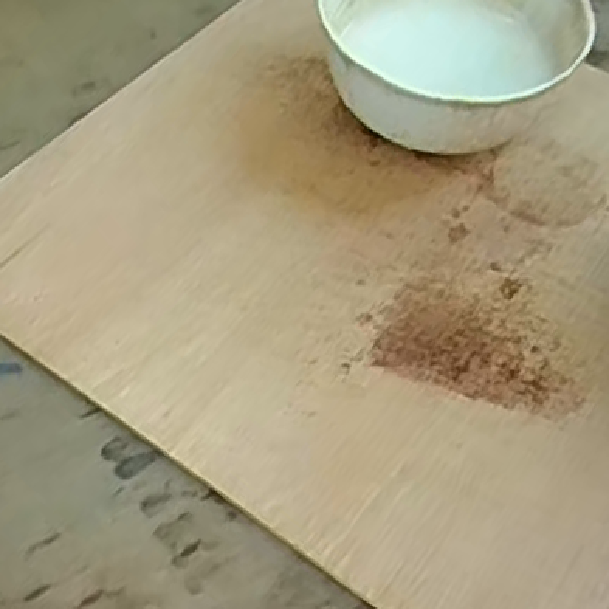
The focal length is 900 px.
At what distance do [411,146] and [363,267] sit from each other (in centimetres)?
9.1

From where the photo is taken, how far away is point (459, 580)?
39.8cm

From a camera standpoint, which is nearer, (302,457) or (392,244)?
(302,457)

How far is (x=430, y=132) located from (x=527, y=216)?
3.05 inches

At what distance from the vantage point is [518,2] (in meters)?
0.588

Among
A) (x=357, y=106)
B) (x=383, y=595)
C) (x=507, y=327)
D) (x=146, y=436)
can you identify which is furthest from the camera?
(x=357, y=106)

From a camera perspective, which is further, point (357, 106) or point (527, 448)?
point (357, 106)

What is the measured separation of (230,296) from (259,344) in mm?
30

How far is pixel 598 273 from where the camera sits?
19.85 inches

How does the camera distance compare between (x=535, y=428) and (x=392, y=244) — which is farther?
(x=392, y=244)

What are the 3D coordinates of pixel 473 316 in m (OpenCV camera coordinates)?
(0.091, 0.007, 0.489)

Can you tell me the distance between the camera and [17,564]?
1.297ft

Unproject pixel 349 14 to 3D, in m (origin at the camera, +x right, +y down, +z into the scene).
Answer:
(0.028, -0.181, 0.565)

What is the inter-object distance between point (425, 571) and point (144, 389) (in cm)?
16.1

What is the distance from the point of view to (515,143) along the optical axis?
56.2 centimetres

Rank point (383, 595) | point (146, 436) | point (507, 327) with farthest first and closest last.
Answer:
point (507, 327) → point (146, 436) → point (383, 595)

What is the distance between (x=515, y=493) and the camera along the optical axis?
42.9cm

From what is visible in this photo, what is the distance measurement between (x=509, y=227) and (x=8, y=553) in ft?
1.064

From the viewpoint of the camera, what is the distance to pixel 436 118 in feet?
1.658

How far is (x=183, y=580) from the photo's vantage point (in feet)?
1.301

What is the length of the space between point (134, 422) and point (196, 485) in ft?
0.150

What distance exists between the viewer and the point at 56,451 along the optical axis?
1.406 ft

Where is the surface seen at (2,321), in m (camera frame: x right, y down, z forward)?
(-0.157, 0.009, 0.464)
